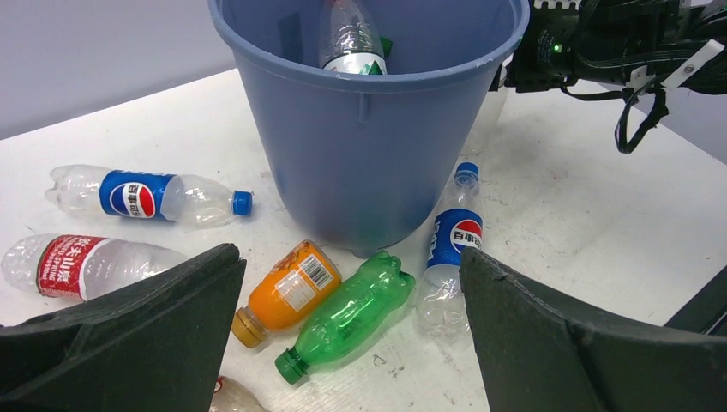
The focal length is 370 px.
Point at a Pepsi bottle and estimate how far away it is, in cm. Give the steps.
Location: (185, 199)
Edges: (53, 187), (251, 206)
Size in pixels = √((251 - 53)² + (206 - 187)²) = 199 px
True size ≈ 23.1 cm
Distance from the camera = focal length · true size / size in pixels = 370 · 23.1 / 199 = 42.9 cm
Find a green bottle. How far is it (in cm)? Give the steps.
Location: (349, 315)
Edges: (285, 377), (400, 267)
Size in pixels = √((400 - 285)² + (377 - 267)²) = 159 px
True size ≈ 15.5 cm
Distance from the camera = focal length · true size / size in pixels = 370 · 15.5 / 159 = 36.1 cm
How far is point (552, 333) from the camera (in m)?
0.075
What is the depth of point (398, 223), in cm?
39.8
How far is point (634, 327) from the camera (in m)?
0.072
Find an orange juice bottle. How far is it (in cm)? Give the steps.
Location: (301, 281)
Edges: (239, 340), (326, 257)
Size in pixels = √((326 - 239)² + (340 - 257)²) = 120 px
True size ≈ 11.8 cm
Distance from the camera = focal length · true size / size in pixels = 370 · 11.8 / 120 = 36.4 cm
